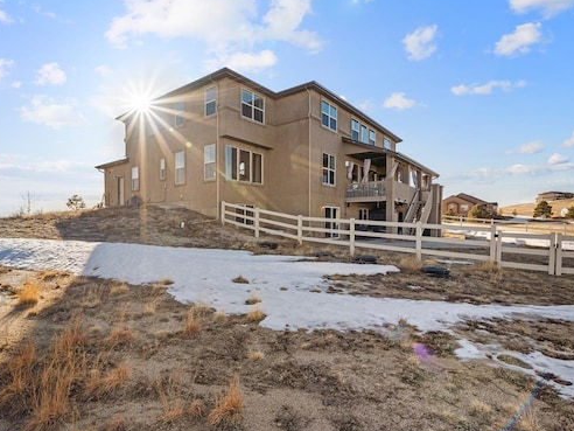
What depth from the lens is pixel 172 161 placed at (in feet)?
64.6

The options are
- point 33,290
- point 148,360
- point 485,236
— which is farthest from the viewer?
point 485,236

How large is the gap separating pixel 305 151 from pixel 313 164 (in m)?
0.89

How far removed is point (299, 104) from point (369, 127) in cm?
931

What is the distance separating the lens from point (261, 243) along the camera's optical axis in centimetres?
1374

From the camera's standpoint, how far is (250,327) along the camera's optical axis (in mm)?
5143

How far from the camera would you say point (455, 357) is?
428 centimetres

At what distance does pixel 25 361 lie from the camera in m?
3.64

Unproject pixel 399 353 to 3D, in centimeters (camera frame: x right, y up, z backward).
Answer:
(151, -185, -436)

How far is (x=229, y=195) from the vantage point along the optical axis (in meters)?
17.5

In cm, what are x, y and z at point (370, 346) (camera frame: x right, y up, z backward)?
(117, -184, -456)

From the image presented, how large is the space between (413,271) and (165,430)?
8.73 metres

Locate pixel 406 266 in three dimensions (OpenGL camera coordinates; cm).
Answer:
(377, -162, -1034)

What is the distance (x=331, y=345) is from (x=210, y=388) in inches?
73.7

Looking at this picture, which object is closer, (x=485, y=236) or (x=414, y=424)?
(x=414, y=424)

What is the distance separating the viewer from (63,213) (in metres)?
18.9

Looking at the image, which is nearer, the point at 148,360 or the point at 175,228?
the point at 148,360

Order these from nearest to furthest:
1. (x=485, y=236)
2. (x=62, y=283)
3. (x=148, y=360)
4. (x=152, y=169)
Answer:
(x=148, y=360) → (x=62, y=283) → (x=152, y=169) → (x=485, y=236)

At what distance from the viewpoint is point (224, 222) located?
54.0 feet

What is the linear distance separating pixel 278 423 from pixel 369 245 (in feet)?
34.0

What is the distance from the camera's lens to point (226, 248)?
42.0 feet

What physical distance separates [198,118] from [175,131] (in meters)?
2.39

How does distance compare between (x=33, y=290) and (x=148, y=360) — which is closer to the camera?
(x=148, y=360)
